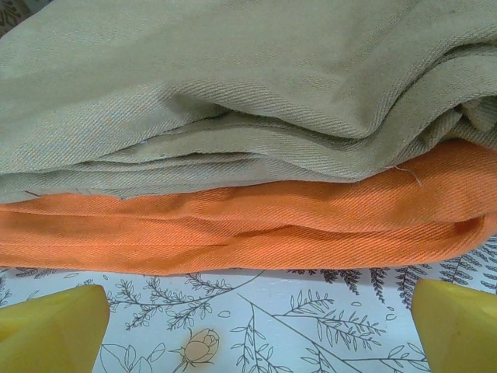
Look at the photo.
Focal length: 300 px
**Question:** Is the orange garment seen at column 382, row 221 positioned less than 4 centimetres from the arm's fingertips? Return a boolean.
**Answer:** false

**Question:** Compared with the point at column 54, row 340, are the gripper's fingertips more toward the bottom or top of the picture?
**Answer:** top

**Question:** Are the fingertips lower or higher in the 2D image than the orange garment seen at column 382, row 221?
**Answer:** lower

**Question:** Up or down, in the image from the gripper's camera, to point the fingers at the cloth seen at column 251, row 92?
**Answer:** up

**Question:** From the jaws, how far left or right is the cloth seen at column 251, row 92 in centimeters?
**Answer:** 0.2 centimetres left

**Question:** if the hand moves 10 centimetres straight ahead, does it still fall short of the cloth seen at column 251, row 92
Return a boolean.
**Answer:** false

